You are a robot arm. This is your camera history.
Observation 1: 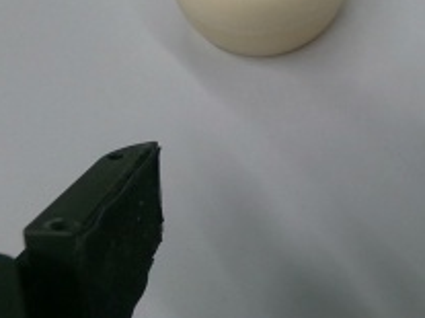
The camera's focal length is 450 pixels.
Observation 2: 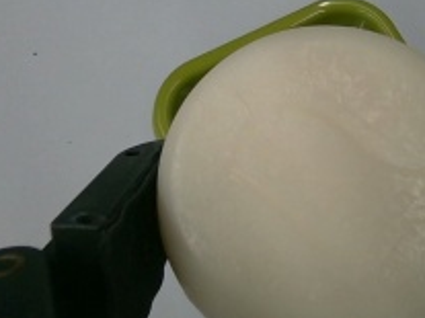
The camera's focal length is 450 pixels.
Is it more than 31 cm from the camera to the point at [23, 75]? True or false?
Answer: False
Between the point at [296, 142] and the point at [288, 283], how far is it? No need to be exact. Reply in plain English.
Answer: Estimated: 2 cm.
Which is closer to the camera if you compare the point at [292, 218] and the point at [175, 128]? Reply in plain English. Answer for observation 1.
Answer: I'd say the point at [292, 218].
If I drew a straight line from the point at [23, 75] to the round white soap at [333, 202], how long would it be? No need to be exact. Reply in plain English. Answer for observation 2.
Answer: I'd say 18 cm.
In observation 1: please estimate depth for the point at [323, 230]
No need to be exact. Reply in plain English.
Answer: Maybe 13 cm.
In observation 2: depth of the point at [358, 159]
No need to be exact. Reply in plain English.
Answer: Looks like 7 cm.
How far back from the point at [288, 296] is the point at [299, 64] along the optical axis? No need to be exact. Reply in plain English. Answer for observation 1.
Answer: 3 cm, approximately.
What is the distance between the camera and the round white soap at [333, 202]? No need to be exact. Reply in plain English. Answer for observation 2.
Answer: 7 cm, roughly.
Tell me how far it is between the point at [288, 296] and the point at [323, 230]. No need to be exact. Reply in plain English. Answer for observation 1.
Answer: approx 2 cm
